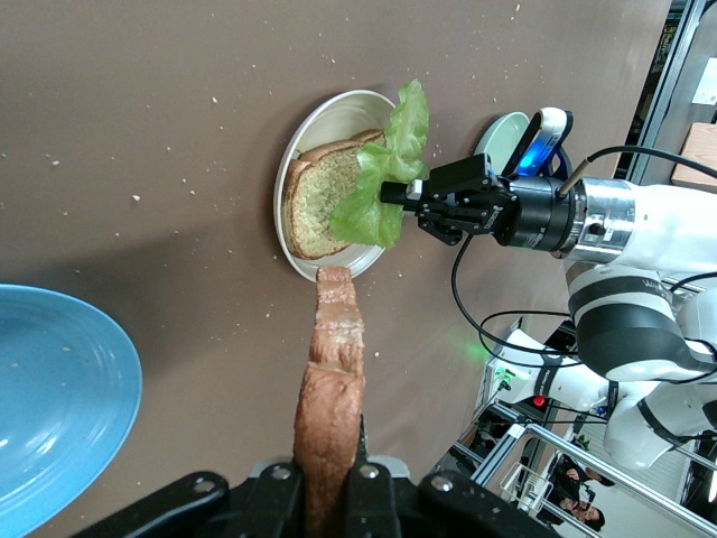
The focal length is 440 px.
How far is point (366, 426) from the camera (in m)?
0.715
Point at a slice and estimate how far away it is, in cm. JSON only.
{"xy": [325, 174], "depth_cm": 41.5}
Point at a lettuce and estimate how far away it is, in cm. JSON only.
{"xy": [366, 221], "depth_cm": 41.8}
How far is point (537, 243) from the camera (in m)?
0.413
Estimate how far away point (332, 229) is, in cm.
43.8
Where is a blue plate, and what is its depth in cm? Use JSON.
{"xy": [71, 372], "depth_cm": 31.0}
